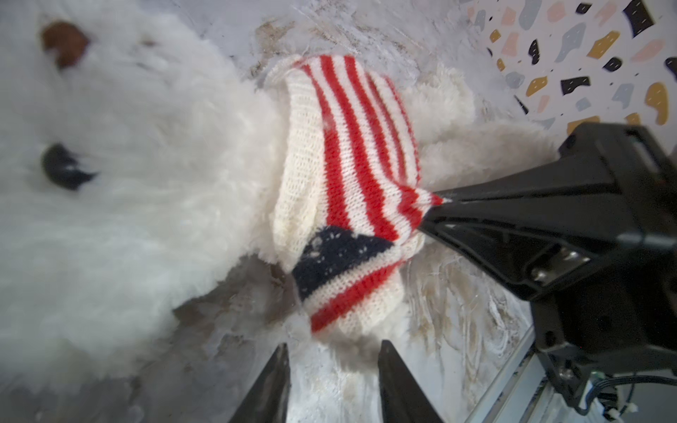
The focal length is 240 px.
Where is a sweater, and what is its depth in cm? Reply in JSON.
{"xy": [353, 204], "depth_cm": 10.8}
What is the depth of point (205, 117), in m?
0.09
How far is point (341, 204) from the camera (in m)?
0.11
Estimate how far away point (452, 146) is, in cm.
16.0
